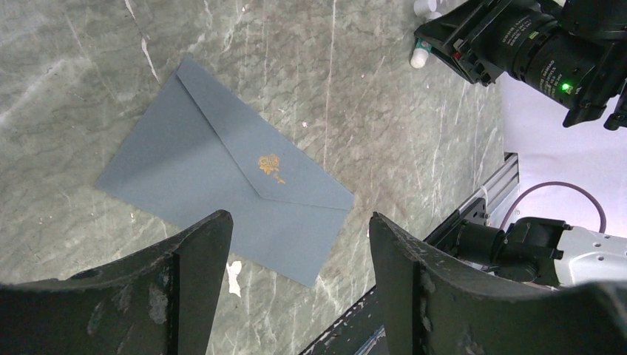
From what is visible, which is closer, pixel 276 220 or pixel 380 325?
pixel 276 220

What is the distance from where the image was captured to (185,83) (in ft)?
0.757

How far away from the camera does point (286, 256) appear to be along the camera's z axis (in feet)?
1.011

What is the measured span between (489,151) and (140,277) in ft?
2.137

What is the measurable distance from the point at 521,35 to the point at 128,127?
0.343m

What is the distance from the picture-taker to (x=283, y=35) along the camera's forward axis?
0.282 metres

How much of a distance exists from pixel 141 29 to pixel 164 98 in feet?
0.152

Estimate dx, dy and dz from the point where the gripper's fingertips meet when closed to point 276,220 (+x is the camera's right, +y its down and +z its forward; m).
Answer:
(-0.027, 0.020, 0.147)

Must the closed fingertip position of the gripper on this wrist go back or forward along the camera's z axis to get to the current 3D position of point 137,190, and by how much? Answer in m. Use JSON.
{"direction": "forward", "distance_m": 0.070}

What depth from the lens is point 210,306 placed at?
11.9cm

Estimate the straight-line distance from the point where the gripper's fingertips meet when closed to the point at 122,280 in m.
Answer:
0.087

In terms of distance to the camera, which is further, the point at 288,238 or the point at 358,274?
the point at 358,274

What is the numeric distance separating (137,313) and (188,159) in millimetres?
184

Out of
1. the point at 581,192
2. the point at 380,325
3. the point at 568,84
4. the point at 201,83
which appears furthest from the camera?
the point at 581,192

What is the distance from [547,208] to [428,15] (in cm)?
53.9

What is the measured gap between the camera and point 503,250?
455mm

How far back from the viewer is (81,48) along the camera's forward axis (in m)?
0.191

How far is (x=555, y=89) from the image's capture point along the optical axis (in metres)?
0.272

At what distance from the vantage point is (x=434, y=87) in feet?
1.475

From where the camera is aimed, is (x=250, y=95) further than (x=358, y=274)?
No

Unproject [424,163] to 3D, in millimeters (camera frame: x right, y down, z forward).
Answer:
(159, -22, 453)

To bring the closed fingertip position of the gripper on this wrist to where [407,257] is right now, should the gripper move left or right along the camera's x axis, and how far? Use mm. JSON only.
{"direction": "right", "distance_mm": 33}

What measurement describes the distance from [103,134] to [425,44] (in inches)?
14.68

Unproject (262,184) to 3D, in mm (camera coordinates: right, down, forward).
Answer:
(-45, 4, 282)

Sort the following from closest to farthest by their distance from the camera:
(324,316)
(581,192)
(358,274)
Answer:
(324,316)
(358,274)
(581,192)

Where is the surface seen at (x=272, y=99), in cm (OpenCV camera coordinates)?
(-3.5, -7.1, 28.1)

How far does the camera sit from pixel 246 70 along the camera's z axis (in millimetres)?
263
